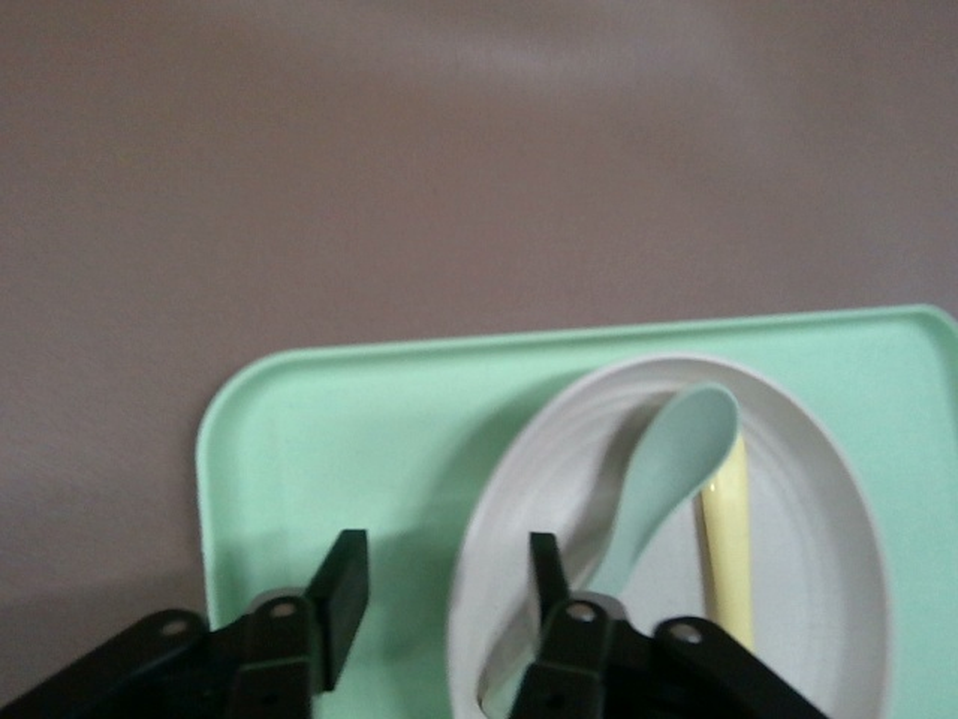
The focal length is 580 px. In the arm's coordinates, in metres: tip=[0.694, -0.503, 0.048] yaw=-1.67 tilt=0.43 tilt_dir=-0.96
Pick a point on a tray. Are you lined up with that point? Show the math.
Tray: pixel (380, 438)
Where the gripper would land: (413, 563)
Gap right in the picture ~ -0.013 m
Gap up in the picture ~ 0.045 m
Picture right, in the arm's axes = (cos(yaw), sin(yaw)) = (cos(-1.67), sin(-1.67)) = (-0.099, -0.995)
Picture up, in the arm's axes = (-sin(yaw), cos(yaw)) = (0.995, -0.099)
Move = gap right * picture right + gap up * picture up = -0.013 * (-0.099, -0.995) + 0.045 * (0.995, -0.099) = (0.046, 0.008) m
Target = tip + move = (0.694, -0.503) + (0.046, 0.008) = (0.740, -0.495) m
Length of the move = sqrt(0.046**2 + 0.008**2) = 0.047 m
Lined up (within 0.02 m)? 0.047 >= 0.02, so no
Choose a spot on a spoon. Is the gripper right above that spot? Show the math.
Spoon: pixel (690, 435)
Where the gripper would land: (413, 563)
Gap right in the picture ~ 0.099 m
Gap up in the picture ~ 0.044 m
Picture right, in the arm's axes = (cos(yaw), sin(yaw)) = (cos(-1.67), sin(-1.67)) = (-0.099, -0.995)
Picture up, in the arm's axes = (-sin(yaw), cos(yaw)) = (0.995, -0.099)
Move = gap right * picture right + gap up * picture up = 0.099 * (-0.099, -0.995) + 0.044 * (0.995, -0.099) = (0.034, -0.103) m
Target = tip + move = (0.694, -0.503) + (0.034, -0.103) = (0.728, -0.606) m
Length of the move = sqrt(0.034**2 + (-0.103)**2) = 0.108 m
Lined up (within 0.02 m)? 0.108 >= 0.02, so no
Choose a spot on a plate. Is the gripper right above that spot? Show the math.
Plate: pixel (819, 587)
Where the gripper would land: (413, 563)
Gap right in the picture ~ 0.179 m
Gap up in the picture ~ -0.020 m
Picture right, in the arm's axes = (cos(yaw), sin(yaw)) = (cos(-1.67), sin(-1.67)) = (-0.099, -0.995)
Picture up, in the arm's axes = (-sin(yaw), cos(yaw)) = (0.995, -0.099)
Move = gap right * picture right + gap up * picture up = 0.179 * (-0.099, -0.995) + (-0.020) * (0.995, -0.099) = (-0.038, -0.176) m
Target = tip + move = (0.694, -0.503) + (-0.038, -0.176) = (0.656, -0.679) m
Length of the move = sqrt((-0.038)**2 + (-0.176)**2) = 0.180 m
Lined up (within 0.02 m)? 0.180 >= 0.02, so no
